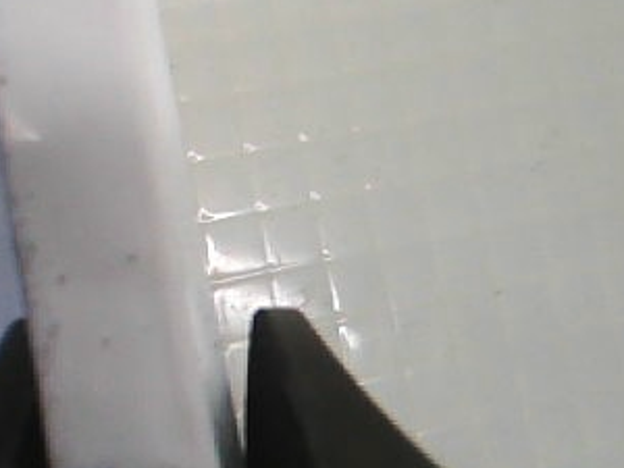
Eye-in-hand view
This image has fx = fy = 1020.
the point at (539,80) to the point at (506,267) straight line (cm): 6
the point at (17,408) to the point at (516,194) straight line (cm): 24
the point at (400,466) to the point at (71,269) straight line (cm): 3
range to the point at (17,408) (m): 0.09
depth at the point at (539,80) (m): 0.32
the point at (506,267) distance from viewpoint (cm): 30
